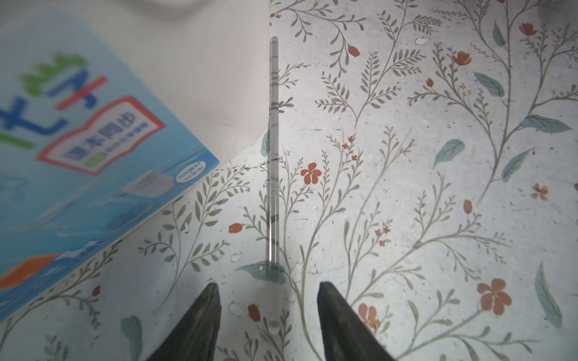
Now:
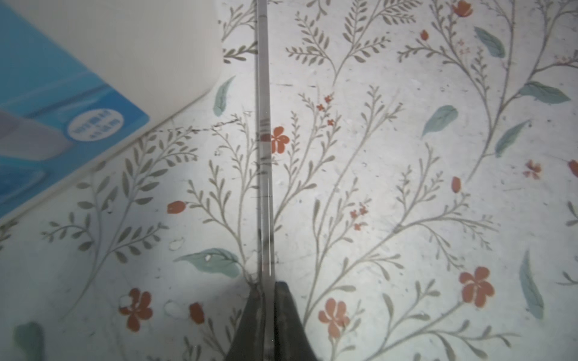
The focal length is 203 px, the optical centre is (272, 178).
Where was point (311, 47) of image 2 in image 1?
[335, 99]
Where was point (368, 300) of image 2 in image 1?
[395, 306]
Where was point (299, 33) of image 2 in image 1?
[325, 88]
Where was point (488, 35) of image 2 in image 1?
[487, 78]
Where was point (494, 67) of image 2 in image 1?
[495, 105]
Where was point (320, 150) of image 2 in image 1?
[347, 181]
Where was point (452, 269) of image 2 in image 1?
[469, 280]
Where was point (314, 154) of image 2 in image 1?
[342, 184]
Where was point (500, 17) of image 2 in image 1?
[497, 62]
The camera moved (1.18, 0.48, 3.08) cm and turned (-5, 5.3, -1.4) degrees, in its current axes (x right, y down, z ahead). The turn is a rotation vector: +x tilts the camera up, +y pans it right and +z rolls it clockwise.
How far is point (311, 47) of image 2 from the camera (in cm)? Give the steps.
Match in image 1: (335, 99)
Lens distortion: small, but non-square pixels can throw off triangulation
Depth by eye ~ 12.1 cm
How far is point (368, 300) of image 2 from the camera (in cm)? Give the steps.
Match in image 1: (395, 306)
Lens distortion: small, but non-square pixels can throw off triangulation
Depth by eye ~ 10.0 cm
